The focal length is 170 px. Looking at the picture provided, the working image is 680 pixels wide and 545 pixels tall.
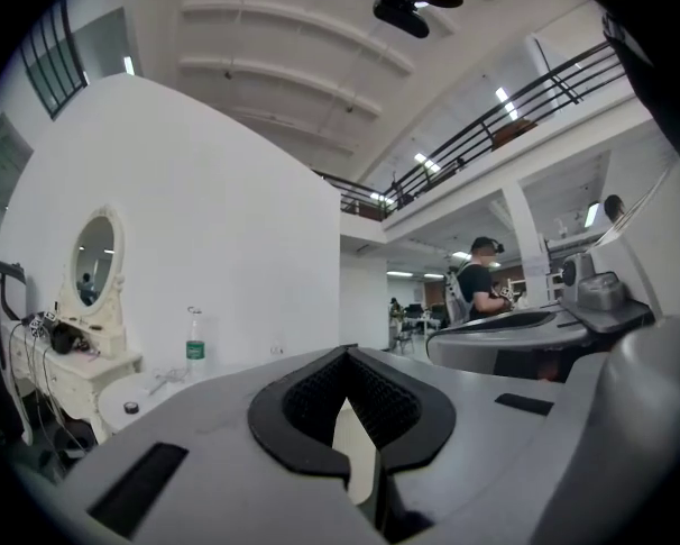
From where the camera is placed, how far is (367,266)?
456.2 cm

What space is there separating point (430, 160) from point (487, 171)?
1.389 meters

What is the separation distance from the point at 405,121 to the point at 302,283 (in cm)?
428.6

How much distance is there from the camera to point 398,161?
5.141 meters

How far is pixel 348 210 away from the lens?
11.305ft

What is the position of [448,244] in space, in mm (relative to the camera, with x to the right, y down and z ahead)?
(2721, -691, 3802)

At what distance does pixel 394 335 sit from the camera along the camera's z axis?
14.977 ft

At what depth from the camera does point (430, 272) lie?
18.112ft

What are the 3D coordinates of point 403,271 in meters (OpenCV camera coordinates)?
(2.063, -0.029, 5.324)

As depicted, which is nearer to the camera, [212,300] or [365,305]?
[212,300]

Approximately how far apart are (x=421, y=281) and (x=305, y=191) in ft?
18.856

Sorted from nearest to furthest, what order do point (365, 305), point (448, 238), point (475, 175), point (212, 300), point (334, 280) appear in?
point (212, 300), point (334, 280), point (475, 175), point (448, 238), point (365, 305)

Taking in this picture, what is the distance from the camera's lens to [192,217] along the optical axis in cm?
80.6

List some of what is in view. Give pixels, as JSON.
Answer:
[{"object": "ceiling", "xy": [293, 67]}]

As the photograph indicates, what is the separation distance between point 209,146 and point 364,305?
13.679 feet

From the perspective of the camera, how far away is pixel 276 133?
161.72 inches

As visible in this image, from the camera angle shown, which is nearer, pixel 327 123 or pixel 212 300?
pixel 212 300

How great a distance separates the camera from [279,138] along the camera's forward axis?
4.329m
